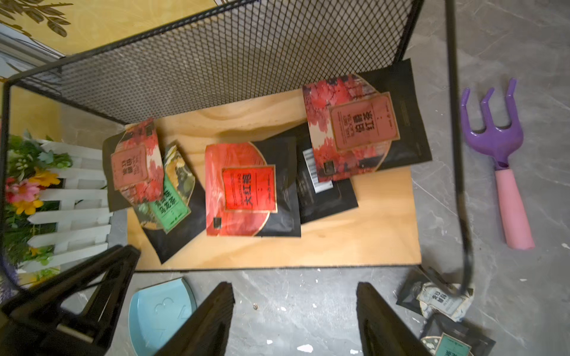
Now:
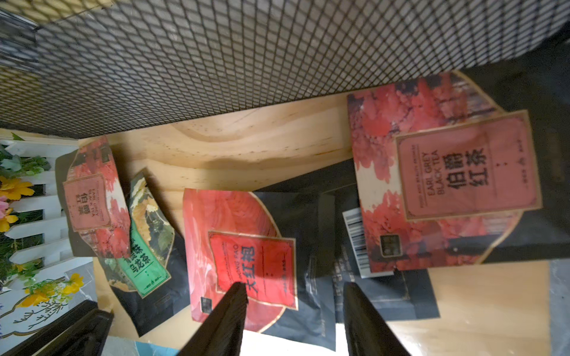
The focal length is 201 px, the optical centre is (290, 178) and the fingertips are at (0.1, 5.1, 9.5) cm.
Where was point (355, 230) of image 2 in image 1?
[310, 161]
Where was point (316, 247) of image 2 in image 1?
[287, 169]
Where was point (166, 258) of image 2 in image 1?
[188, 197]
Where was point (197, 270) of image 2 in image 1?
[212, 198]
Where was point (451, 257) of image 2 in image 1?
[361, 169]
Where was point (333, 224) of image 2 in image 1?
[296, 155]
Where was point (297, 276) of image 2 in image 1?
[276, 189]
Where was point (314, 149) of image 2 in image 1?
[286, 119]
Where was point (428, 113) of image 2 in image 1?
[343, 94]
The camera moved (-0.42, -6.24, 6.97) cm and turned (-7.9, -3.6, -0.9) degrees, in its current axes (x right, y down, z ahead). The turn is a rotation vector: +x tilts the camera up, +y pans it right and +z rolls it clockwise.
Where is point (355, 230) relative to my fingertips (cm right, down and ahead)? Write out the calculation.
Same point in image 1: (310, 161)
Lens distortion: small
Without the rotation = (310, 161) rotated by (7.9, 3.6, 0.9) degrees = (324, 133)
Parallax in y = 133 - 230 = -97 px
Pixels from centre = 133 - 178 = -45 px
Depth = (focal length * move down - pixels from centre * move ahead) / parallax = (201 * (-6.24) - (-45) * 6.97) / (-97) = (-1254.24 - (-313.65)) / (-97) = -940.59 / (-97) = 9.7 cm
Right of the camera ~ 3.1 cm
Down from the camera ~ 2.3 cm
Offset = (right, down, depth) - fingertips = (3.1, 2.3, 9.7) - (0.1, 5.1, 9.5) = (3.0, -2.8, 0.2) cm
Between the fingers? no
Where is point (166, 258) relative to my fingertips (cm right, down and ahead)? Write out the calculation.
Same point in image 1: (188, 197)
Lens distortion: small
Without the rotation = (188, 197) rotated by (7.9, 3.6, 0.9) degrees = (204, 168)
Parallax in y = 168 - 258 = -90 px
Pixels from centre = 168 - 178 = -10 px
Depth = (focal length * move down - pixels from centre * move ahead) / parallax = (201 * (-6.24) - (-10) * 6.97) / (-90) = (-1254.24 - (-69.7)) / (-90) = -1184.54 / (-90) = 13.2 cm
Right of the camera ~ -8.2 cm
Down from the camera ~ 4.9 cm
Offset = (right, down, depth) - fingertips = (-8.2, 4.9, 13.2) - (0.1, 5.1, 9.5) = (-8.3, -0.2, 3.7) cm
Between the fingers? no
